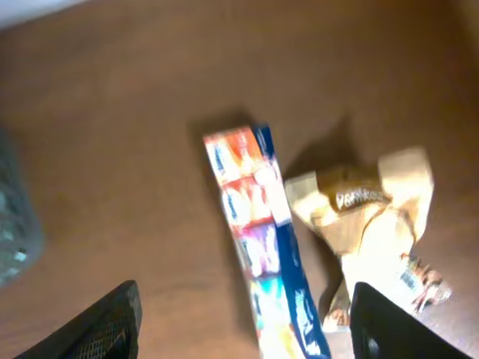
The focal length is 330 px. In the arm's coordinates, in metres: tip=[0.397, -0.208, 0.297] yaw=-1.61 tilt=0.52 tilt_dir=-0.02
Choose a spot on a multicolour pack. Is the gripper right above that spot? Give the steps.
Multicolour pack: pixel (239, 149)
Where the gripper would land: (250, 233)
Error right in the image ≈ -0.012 m
Error up in the image ≈ 0.092 m
Image right, in the arm's axes = (cos(yaw), sin(yaw)) = (cos(-1.61), sin(-1.61)) = (-0.039, -0.999)
Image up, in the arm's axes = (-sin(yaw), cos(yaw)) = (0.999, -0.039)
Move = error right * image right + error up * image up = -0.012 * (-0.039, -0.999) + 0.092 * (0.999, -0.039) = (0.092, 0.008) m
New position = tip + move = (0.397, -0.208) + (0.092, 0.008) = (0.489, -0.200) m
Length of the move = sqrt(0.092^2 + 0.008^2) = 0.092 m
Lined up (within 0.02 m)? 0.092 >= 0.02, so no
